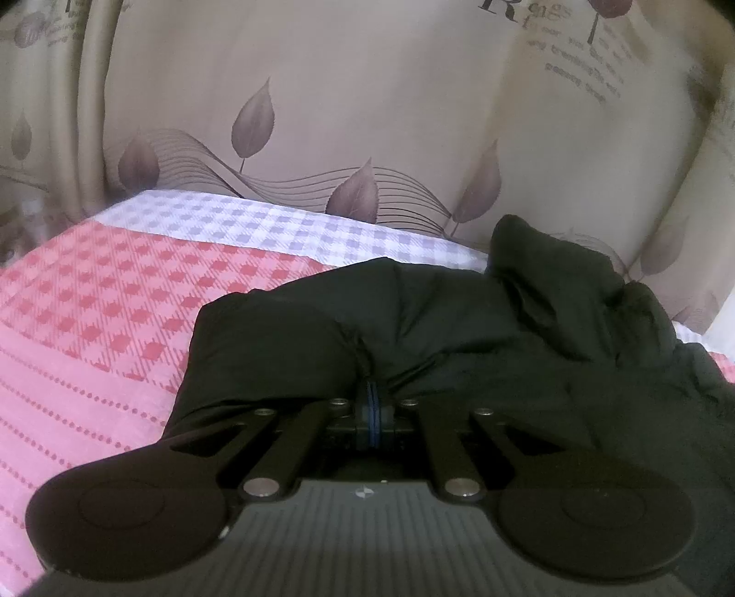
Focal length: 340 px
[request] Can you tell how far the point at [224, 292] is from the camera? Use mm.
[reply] 229 millimeters
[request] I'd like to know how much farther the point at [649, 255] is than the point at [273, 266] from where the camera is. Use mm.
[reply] 41 millimeters
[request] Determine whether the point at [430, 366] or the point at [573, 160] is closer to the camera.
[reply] The point at [430, 366]
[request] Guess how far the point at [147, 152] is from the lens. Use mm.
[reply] 328 millimeters
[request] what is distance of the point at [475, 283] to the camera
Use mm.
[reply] 215 millimeters
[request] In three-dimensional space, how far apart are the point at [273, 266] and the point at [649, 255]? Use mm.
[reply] 433 millimeters
